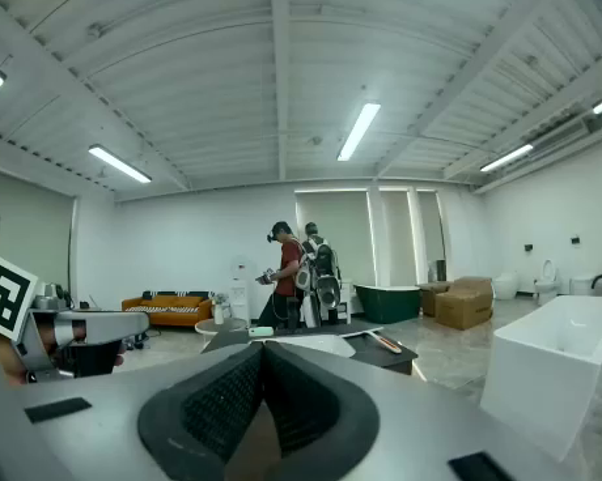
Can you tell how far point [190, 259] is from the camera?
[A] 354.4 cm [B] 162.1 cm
[A]
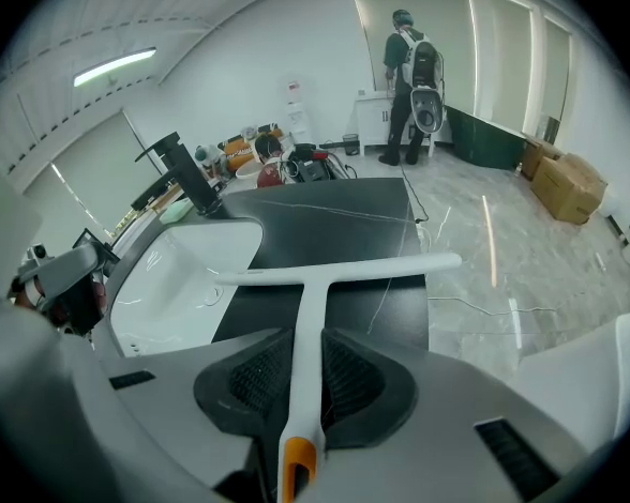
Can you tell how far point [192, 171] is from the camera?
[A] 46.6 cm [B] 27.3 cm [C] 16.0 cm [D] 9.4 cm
[B]
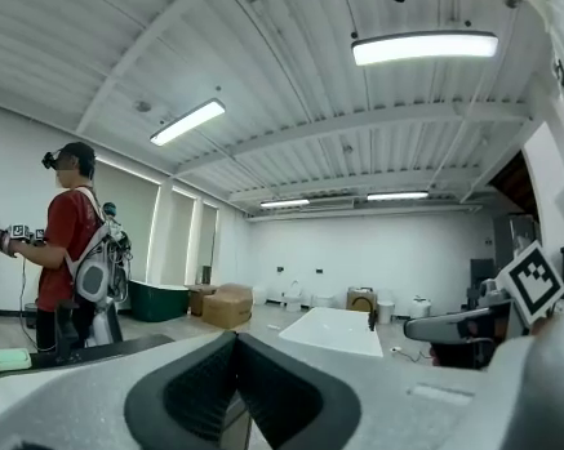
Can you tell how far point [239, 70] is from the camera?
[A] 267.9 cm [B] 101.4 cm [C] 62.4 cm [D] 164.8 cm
[D]
